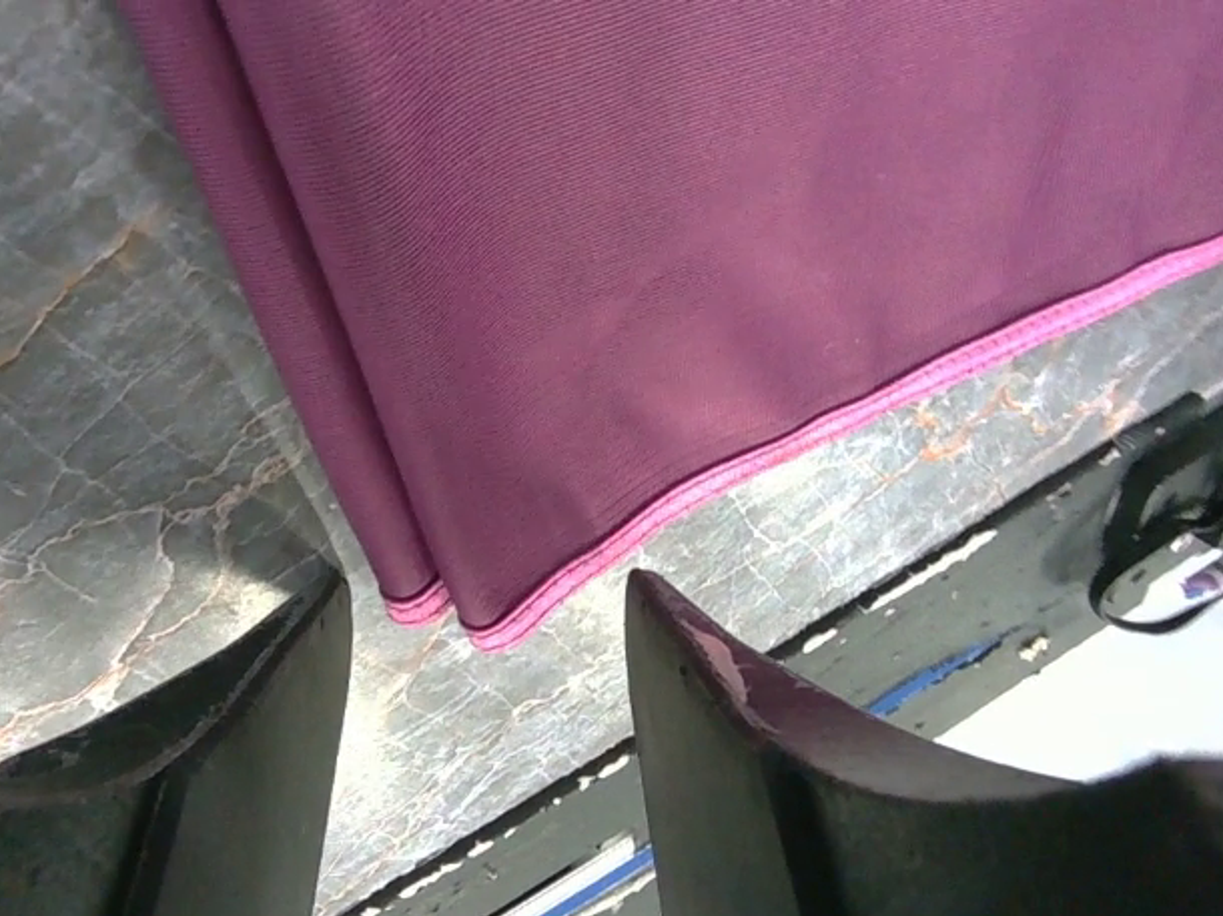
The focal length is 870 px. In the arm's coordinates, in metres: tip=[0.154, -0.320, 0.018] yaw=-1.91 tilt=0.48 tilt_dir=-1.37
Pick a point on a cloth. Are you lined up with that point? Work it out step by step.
Cloth: at (632, 231)
Spot straight below the gripper: (483, 592)
Gap right in the picture ≈ 0.027 m
Gap up in the picture ≈ 0.057 m
Picture right, in the arm's axes = (cos(yaw), sin(yaw)) = (cos(-1.91), sin(-1.91)) = (-0.333, -0.943)
Picture up, in the arm's axes = (-sin(yaw), cos(yaw)) = (0.943, -0.333)
Move = gap right * picture right + gap up * picture up = 0.027 * (-0.333, -0.943) + 0.057 * (0.943, -0.333) = (0.045, -0.044) m
Target = tip + move = (0.154, -0.320) + (0.045, -0.044) = (0.199, -0.364) m
Distance to move = sqrt(0.045^2 + (-0.044)^2) = 0.063 m
Lined up (within 0.02 m)? 0.063 >= 0.02, so no
